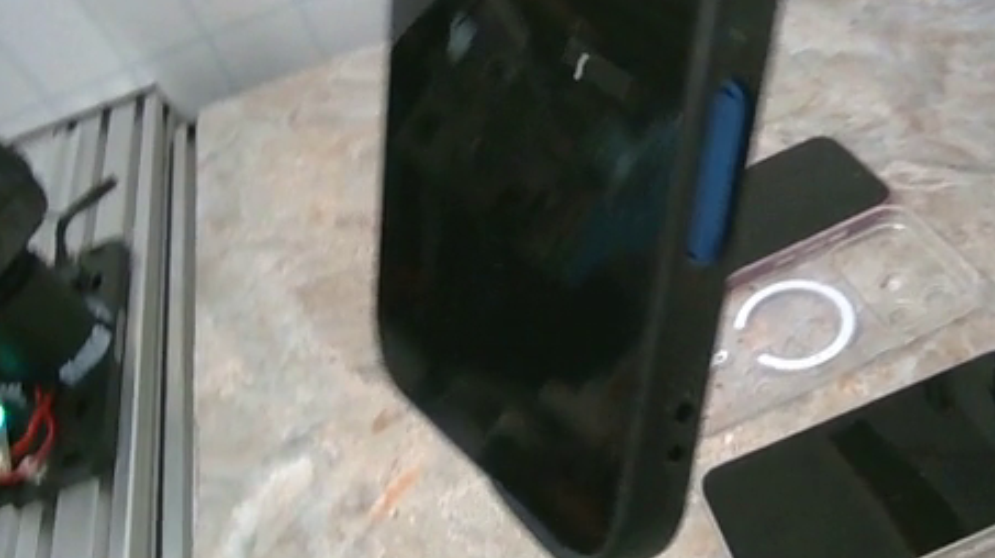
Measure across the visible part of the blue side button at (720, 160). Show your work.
True size ≈ 1.8 cm
Edges: (698, 261), (738, 81)
Size in pixels = √((738 − 698)² + (261 − 81)²) = 184 px
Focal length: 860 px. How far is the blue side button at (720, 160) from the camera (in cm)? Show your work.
Depth = focal length × true size ÷ size in pixels = 860 × 1.8 ÷ 184 = 8.4 cm
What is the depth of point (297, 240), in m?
0.534
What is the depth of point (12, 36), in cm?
65.6
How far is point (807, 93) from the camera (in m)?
0.527
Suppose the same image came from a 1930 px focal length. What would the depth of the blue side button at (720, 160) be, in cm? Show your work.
Depth = focal length × true size ÷ size in pixels = 1930 × 1.8 ÷ 184 = 18.9 cm
